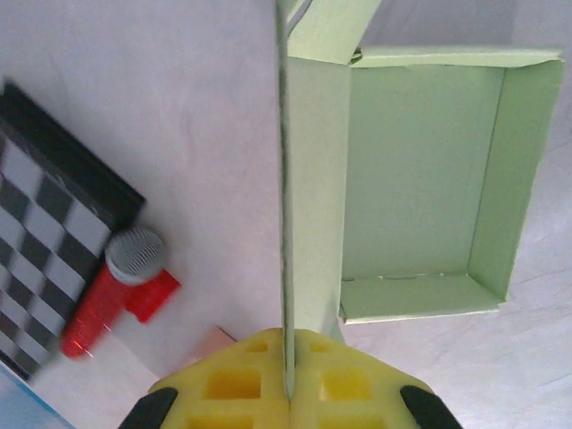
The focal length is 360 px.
Operator: Note to self: check how much farther the spot at (71, 370) is from the camera than the spot at (25, 50). In m, please. Just the number.
Robot: 0.195
Operator: What's the camera depth reading for the spot at (188, 219) in m? Just the number.
Robot: 0.334
Operator: For this image, determine the depth of the spot at (533, 299). In m, please. Just the number.
Robot: 0.259
Operator: Less than 0.5m from the camera: is that where the spot at (515, 382) is? Yes or no?
Robot: yes
